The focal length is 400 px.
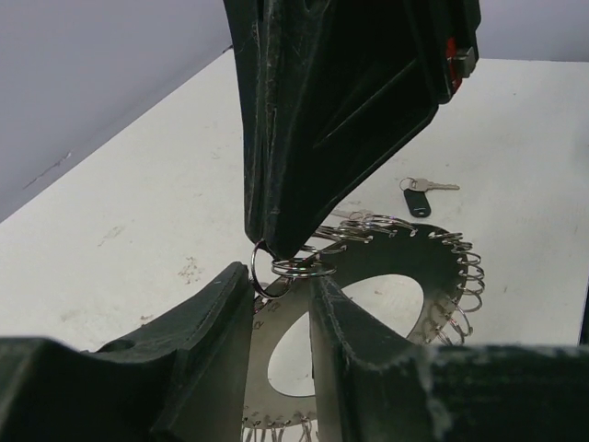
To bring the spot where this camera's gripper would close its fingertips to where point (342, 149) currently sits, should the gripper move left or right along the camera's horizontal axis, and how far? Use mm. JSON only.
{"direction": "right", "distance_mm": 22}

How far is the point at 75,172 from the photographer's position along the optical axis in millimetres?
636

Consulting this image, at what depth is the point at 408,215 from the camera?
1.378 feet

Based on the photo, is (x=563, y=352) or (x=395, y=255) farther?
(x=395, y=255)

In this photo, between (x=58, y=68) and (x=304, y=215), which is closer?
(x=304, y=215)

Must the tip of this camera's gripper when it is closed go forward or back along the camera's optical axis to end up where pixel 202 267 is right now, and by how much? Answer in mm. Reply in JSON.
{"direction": "forward", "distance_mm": 280}

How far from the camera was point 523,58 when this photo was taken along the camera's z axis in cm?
62.7

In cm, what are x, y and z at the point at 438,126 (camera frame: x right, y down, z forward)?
(18.7, -12.2, 51.9)

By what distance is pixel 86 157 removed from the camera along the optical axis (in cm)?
66.5

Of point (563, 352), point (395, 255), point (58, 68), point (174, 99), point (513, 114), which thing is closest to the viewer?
point (563, 352)

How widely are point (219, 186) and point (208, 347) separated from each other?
18.14 inches

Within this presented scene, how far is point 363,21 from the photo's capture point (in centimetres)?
11.7

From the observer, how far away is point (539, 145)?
45.4cm

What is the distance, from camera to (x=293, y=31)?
11.2 centimetres

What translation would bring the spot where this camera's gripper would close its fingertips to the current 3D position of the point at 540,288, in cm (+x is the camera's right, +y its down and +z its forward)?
(21.2, 3.8, 18.2)

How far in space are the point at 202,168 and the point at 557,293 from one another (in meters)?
0.442

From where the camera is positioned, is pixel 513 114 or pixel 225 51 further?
pixel 225 51

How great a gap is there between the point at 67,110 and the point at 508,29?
0.723m

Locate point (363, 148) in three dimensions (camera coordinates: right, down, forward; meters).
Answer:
(0.024, -0.025, 0.139)

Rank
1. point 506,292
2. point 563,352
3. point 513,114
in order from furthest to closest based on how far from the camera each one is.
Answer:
1. point 513,114
2. point 506,292
3. point 563,352

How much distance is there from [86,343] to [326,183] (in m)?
0.361

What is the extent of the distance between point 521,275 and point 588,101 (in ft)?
0.965

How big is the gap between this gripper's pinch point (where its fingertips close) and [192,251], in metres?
0.320

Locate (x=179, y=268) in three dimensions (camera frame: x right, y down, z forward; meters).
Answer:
(-0.126, 0.052, 0.436)

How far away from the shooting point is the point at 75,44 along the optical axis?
25.37 inches

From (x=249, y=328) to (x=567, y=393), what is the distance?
4.39 inches

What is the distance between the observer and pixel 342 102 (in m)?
0.125
